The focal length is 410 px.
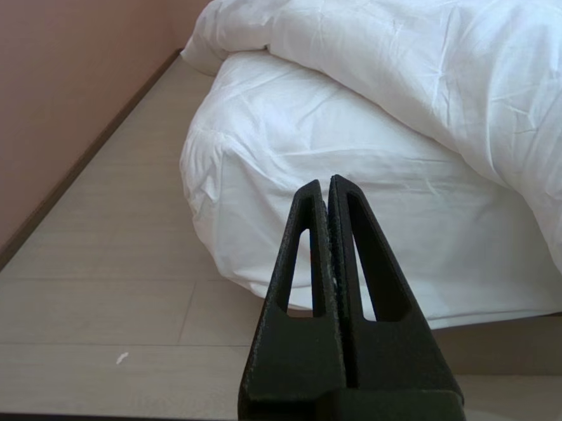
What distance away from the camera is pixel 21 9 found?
1261mm

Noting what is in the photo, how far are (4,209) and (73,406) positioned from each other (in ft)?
2.12

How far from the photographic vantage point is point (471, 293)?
0.58 m

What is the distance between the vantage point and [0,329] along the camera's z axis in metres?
1.00

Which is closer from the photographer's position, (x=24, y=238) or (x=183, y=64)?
(x=24, y=238)

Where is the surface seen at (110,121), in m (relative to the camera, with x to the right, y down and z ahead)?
(-0.735, -0.385, 1.797)

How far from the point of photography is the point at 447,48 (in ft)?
1.51

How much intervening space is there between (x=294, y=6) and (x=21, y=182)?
105.6 centimetres

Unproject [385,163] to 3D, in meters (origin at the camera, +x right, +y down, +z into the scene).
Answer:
(0.129, -0.058, 0.511)

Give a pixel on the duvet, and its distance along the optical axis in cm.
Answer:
(486, 72), 42.3 cm

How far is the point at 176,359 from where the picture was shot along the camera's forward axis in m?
0.90

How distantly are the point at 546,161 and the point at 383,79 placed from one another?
199mm

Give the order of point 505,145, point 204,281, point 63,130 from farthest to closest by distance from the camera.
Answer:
point 63,130, point 204,281, point 505,145

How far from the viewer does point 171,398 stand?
0.83 meters

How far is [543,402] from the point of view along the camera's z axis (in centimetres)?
77.1

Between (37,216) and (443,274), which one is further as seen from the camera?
(37,216)

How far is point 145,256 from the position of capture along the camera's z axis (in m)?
1.17

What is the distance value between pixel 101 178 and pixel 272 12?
110.1cm
